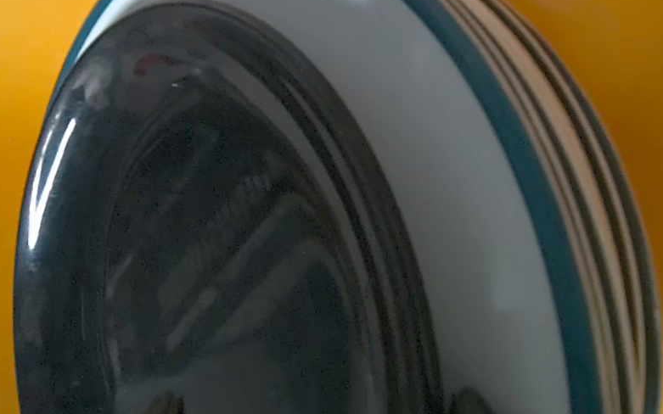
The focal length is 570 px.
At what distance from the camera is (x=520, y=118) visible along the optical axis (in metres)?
0.083

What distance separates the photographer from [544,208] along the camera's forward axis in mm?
82

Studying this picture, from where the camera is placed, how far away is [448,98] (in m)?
0.087

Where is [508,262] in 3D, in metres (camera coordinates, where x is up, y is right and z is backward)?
(-0.007, 0.025, -0.084)

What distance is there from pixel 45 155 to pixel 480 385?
0.118 m

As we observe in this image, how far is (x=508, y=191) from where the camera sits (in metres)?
0.084

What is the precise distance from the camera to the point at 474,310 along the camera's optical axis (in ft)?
0.287

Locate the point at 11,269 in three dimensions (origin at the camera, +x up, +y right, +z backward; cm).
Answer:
(-2.1, -12.6, -23.0)

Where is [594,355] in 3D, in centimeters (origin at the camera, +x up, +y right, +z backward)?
(-1.8, 3.5, -8.1)

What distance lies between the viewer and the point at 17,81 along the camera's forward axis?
250mm

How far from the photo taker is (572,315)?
0.082 metres

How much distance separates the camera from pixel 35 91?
256 millimetres

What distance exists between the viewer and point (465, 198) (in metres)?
0.087
